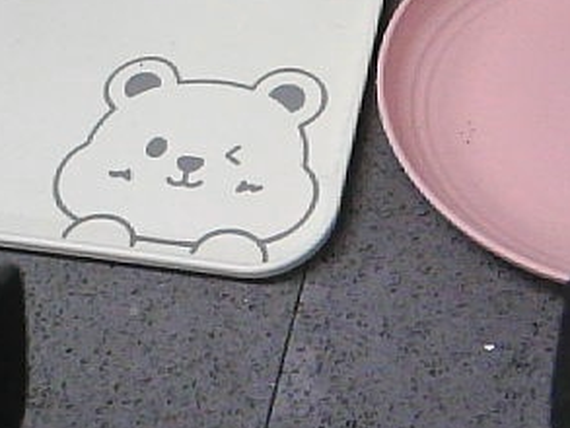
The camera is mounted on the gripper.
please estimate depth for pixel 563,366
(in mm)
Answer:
around 121 mm
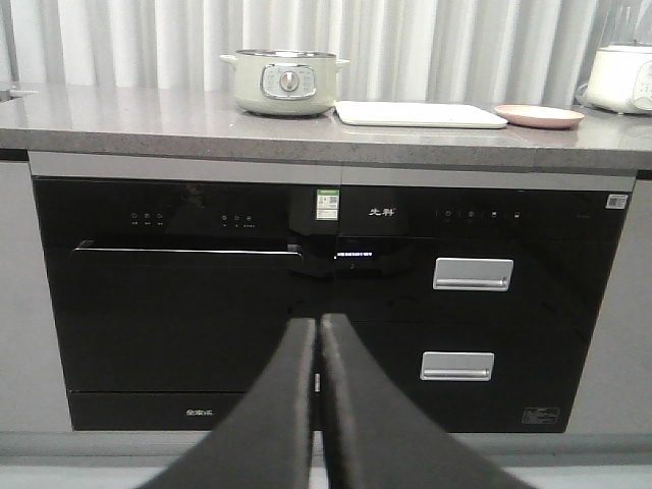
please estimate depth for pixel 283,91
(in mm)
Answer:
around 1081 mm
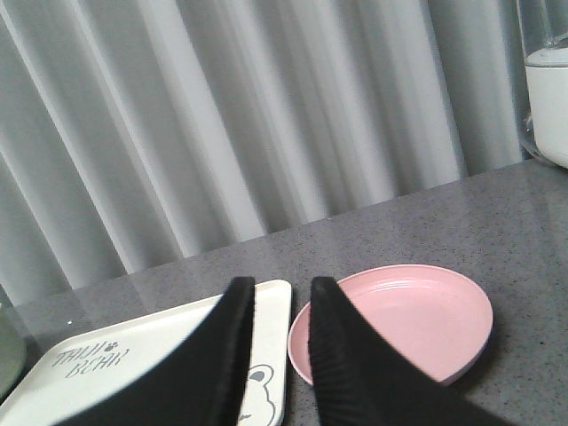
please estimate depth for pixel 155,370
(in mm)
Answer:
around 74 mm
